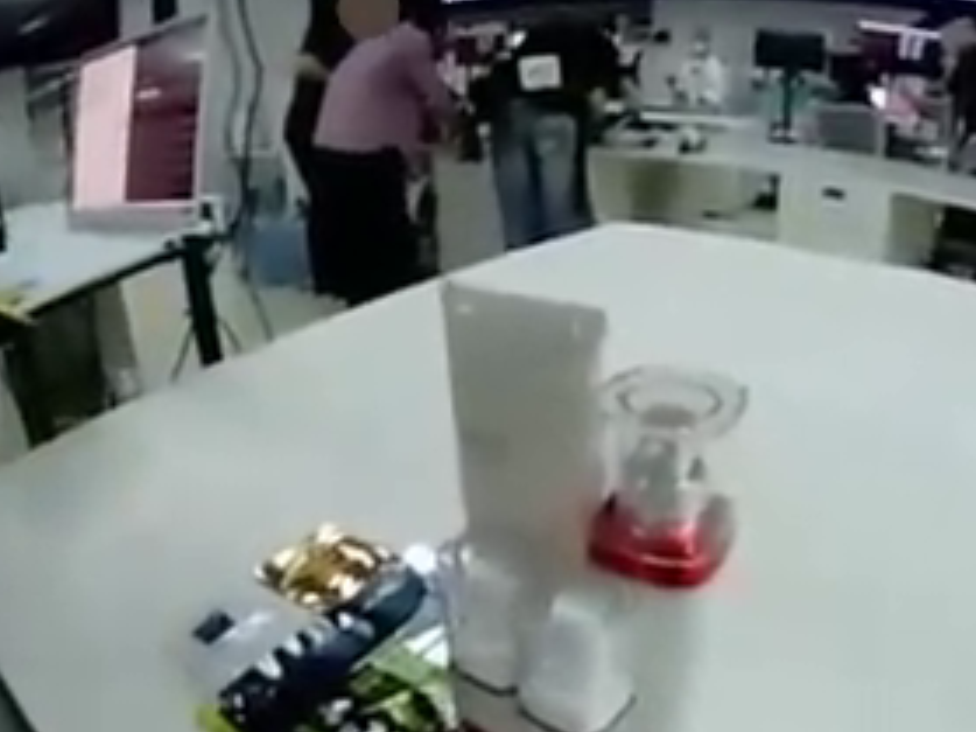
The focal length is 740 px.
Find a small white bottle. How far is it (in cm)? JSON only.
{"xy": [575, 691], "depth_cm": 19.4}
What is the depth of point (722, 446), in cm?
51.5
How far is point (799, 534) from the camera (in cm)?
41.8
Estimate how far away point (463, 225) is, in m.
3.118
